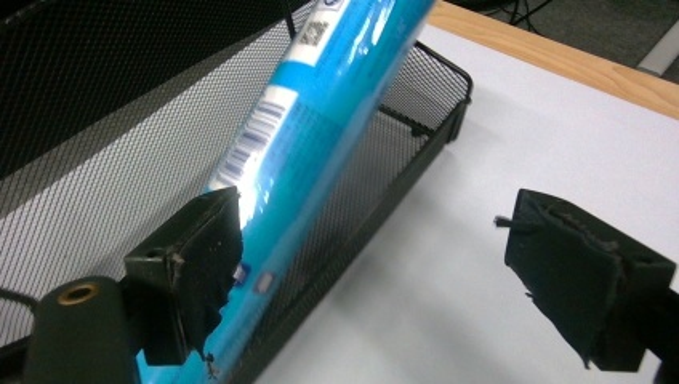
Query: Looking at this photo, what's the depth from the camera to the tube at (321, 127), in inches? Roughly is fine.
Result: approx. 7 in
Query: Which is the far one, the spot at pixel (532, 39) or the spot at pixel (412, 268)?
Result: the spot at pixel (532, 39)
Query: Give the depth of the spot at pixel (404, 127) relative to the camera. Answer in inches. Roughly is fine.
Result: approx. 12 in
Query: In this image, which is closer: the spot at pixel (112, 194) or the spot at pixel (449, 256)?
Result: the spot at pixel (449, 256)
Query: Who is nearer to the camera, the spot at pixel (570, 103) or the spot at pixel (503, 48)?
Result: the spot at pixel (570, 103)
